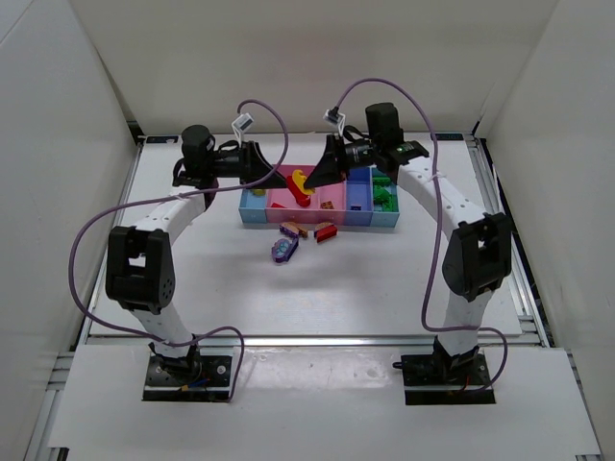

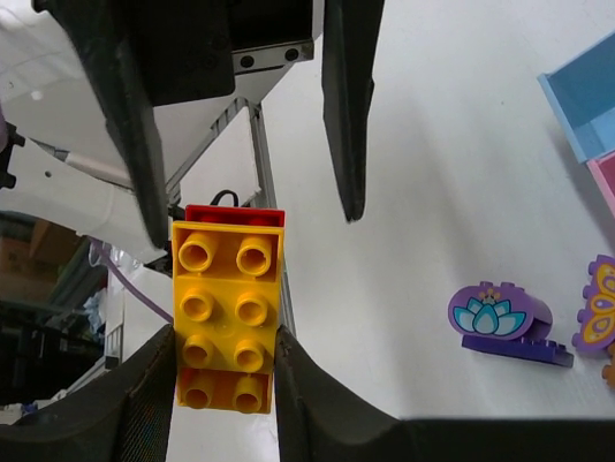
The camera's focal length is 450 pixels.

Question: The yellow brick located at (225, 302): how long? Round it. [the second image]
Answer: roughly 6 centimetres

